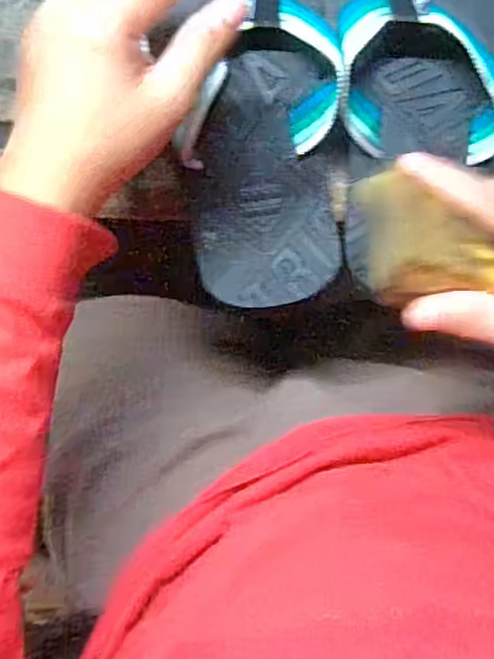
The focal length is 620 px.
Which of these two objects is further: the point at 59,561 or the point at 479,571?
the point at 59,561

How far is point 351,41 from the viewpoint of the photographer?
327 mm

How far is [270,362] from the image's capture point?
474mm

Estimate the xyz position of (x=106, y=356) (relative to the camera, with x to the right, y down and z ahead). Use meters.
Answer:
(-0.089, 0.012, 0.445)

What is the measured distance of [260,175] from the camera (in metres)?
0.374

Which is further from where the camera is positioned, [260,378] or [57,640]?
[260,378]

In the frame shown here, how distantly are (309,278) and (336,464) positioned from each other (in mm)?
133

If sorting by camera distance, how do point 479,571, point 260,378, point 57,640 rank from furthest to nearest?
point 260,378 > point 57,640 > point 479,571

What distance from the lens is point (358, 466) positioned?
42.9 cm

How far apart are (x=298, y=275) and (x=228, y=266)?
4.2 cm

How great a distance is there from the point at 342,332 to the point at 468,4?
0.830 ft

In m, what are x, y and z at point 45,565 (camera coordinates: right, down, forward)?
(-0.110, 0.127, 0.419)

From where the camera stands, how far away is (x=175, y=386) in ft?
1.518

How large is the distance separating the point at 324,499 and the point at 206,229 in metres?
0.183

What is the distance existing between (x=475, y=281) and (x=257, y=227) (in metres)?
0.149

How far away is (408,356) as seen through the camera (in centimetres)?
46.2

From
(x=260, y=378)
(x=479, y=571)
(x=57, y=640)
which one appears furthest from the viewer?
(x=260, y=378)

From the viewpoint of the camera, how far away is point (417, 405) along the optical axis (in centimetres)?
45.9

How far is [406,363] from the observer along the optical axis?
462mm

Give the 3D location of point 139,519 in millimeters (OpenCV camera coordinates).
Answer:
(-63, 113, 447)

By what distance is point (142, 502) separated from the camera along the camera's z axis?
0.449 meters

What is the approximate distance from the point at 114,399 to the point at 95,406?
12 mm
